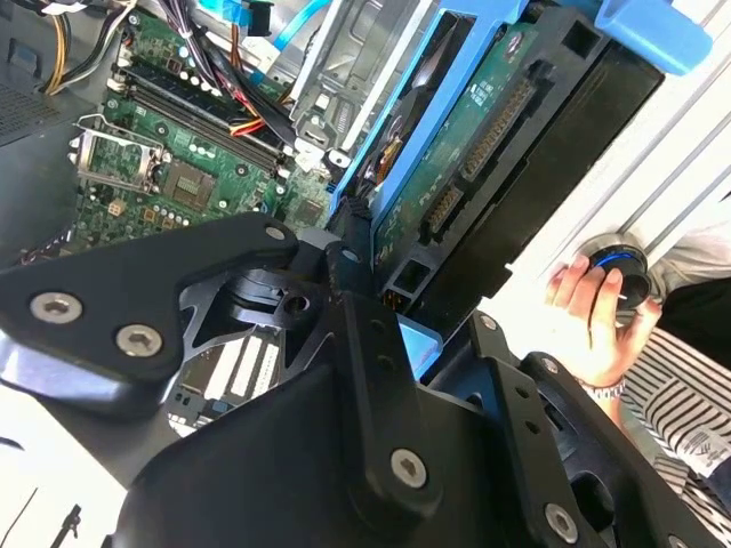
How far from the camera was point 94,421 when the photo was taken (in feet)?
0.203

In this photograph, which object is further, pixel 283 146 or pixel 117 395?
pixel 283 146

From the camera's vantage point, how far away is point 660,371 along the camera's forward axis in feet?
2.209

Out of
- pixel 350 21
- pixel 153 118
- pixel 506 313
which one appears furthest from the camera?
pixel 506 313

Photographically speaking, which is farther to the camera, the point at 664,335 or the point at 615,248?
the point at 664,335

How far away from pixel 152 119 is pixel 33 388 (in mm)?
386

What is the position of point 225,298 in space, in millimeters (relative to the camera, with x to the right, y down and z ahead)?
(-31, 6, 101)

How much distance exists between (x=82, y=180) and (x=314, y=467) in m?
0.463

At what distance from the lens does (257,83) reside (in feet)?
1.073

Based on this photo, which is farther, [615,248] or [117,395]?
[615,248]

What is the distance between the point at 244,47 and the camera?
32.0cm

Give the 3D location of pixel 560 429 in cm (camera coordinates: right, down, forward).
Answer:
(4.6, 3.7, 10.6)

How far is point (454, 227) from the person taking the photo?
115 mm

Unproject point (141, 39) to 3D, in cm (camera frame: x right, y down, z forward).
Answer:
(-17.7, -18.5, 35.7)

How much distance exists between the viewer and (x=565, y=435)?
10.4 centimetres

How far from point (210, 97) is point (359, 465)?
37.6 cm

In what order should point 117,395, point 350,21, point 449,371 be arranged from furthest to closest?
point 350,21 → point 449,371 → point 117,395

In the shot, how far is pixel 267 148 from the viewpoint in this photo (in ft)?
1.278

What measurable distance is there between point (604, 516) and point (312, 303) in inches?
2.94

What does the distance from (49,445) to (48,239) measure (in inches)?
17.70

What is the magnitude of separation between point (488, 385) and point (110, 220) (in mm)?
449

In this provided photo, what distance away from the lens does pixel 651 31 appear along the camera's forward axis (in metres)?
0.086

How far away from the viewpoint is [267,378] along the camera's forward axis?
0.467 m
